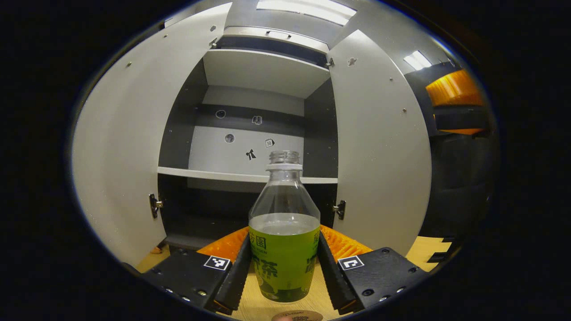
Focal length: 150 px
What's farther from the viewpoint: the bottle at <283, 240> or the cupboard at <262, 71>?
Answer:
The cupboard
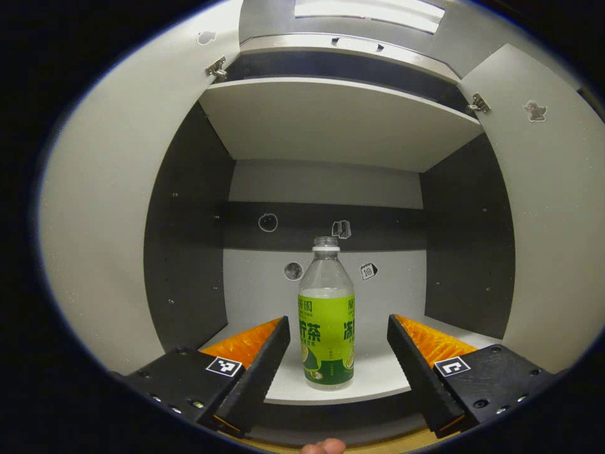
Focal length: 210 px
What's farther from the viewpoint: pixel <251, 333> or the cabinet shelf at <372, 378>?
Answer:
The cabinet shelf at <372, 378>
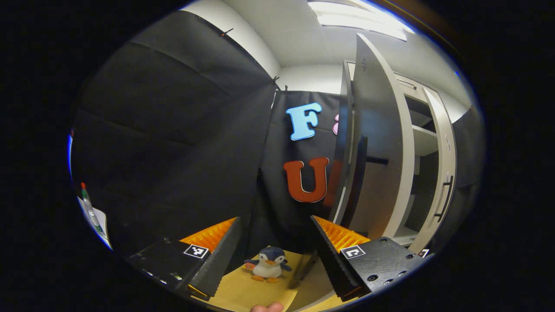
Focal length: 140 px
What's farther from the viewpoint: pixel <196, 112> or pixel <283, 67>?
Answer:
Pixel <283, 67>
